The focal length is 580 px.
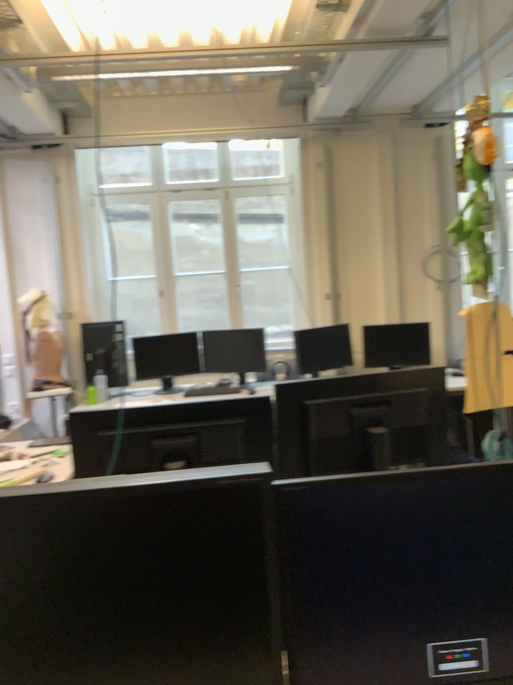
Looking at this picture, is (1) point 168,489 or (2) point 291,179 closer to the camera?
(1) point 168,489

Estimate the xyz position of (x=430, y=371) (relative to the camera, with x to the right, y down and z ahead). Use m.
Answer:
(0.53, 0.10, 1.75)

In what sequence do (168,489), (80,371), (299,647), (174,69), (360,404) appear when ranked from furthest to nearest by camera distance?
(80,371)
(174,69)
(360,404)
(299,647)
(168,489)

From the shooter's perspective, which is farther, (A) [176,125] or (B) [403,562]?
(A) [176,125]

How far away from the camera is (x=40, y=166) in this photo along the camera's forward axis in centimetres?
468

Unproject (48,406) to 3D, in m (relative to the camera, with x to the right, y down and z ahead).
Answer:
(-1.62, 0.51, 4.45)

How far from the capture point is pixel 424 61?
12.1 feet

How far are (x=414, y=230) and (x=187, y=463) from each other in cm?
400

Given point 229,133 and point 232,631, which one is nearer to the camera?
point 232,631

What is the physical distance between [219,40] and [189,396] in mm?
2368

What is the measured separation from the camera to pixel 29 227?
4.62m

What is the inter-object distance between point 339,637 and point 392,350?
13.0 feet

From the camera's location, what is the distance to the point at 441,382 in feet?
5.63

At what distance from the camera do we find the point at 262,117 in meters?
4.66

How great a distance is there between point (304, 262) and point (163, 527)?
14.0 ft

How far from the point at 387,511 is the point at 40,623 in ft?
1.81

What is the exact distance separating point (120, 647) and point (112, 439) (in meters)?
0.74

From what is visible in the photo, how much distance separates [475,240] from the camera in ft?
5.09

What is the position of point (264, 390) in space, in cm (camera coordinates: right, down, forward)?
(2, 14, 163)

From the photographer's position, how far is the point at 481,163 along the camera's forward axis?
153cm

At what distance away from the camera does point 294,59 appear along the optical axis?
328 centimetres

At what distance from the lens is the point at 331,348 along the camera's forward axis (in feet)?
15.0

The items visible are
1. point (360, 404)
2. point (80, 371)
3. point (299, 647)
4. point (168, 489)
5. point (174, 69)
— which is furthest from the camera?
point (80, 371)
